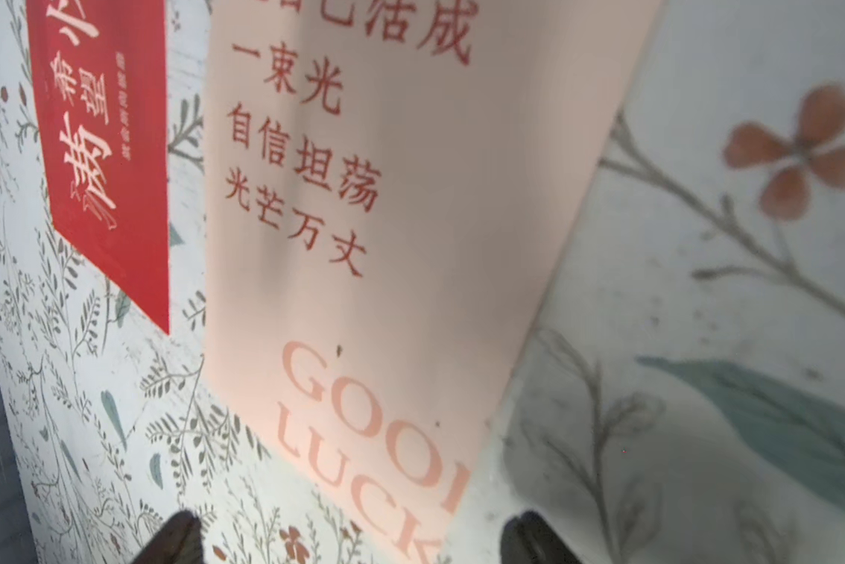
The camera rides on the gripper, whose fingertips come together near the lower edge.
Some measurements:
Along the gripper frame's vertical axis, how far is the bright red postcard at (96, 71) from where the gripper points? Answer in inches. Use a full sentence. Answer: The TCP, moving up or down in the tool frame to center on the bright red postcard at (96, 71), needs to go 2.5 in up.
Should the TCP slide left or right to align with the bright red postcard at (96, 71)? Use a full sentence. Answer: Horizontally, the bright red postcard at (96, 71) is offset from the gripper to the left.
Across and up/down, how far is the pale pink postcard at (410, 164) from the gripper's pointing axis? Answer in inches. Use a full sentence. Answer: To center the pale pink postcard at (410, 164) on the tool axis, the gripper moves 0.3 in right and 2.3 in up.
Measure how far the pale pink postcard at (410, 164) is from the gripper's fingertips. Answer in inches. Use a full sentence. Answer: The pale pink postcard at (410, 164) lies roughly 2.7 in from the fingertips.
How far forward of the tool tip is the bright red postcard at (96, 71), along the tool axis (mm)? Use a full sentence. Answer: The fingertips would come level with the bright red postcard at (96, 71) after a forward move of 112 mm.
